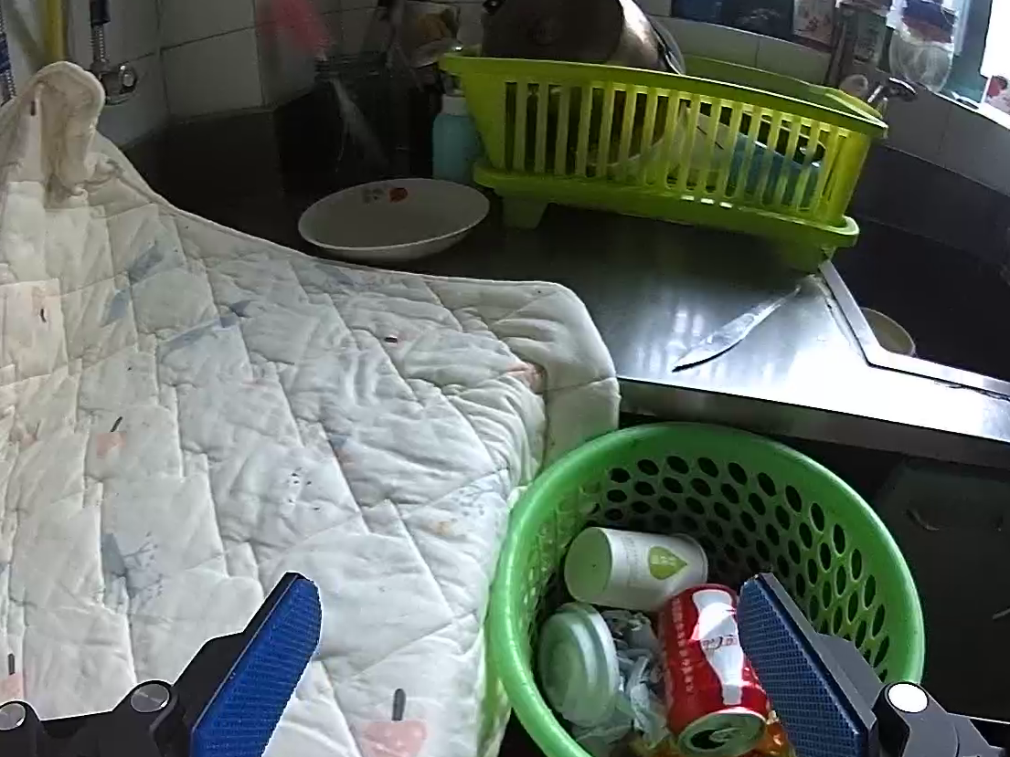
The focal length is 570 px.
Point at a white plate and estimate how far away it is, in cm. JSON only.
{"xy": [393, 220], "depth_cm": 54.2}
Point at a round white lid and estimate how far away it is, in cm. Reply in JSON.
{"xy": [578, 663], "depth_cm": 34.7}
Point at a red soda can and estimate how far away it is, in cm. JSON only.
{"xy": [708, 672], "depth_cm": 29.2}
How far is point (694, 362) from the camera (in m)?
0.394
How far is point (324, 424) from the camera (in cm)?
31.9
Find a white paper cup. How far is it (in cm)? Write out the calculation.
Position in the image: (635, 567)
Edges: (631, 610), (640, 532)
Apparent size = sqrt((640 - 631)^2 + (610 - 532)^2) = 79 px
True size ≈ 5.4 cm
Distance from the camera = focal length * true size / apparent size = 570 * 5.4 / 79 = 39.0 cm
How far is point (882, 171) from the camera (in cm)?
65.5
